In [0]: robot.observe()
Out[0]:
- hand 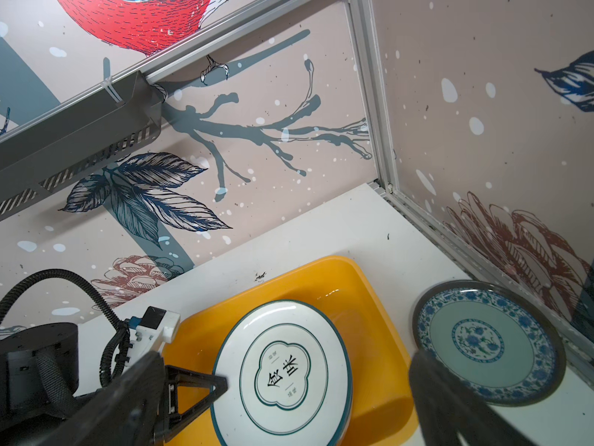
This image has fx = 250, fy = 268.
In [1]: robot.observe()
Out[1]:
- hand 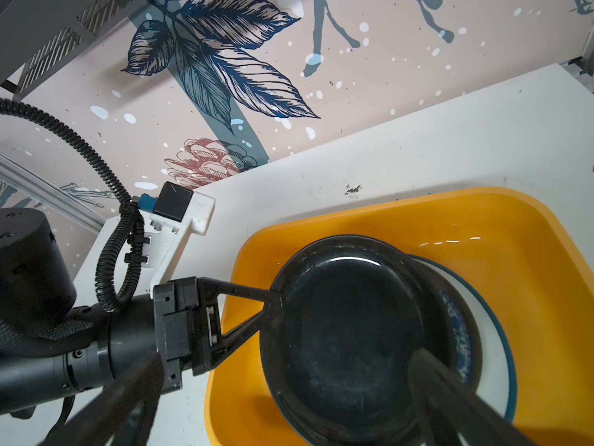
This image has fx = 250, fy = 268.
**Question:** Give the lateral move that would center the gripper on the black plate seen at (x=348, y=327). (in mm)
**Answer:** 51 mm right

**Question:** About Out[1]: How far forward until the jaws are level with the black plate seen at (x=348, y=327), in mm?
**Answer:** Approximately 87 mm

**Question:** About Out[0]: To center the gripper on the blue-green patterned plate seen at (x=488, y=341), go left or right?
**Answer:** Right

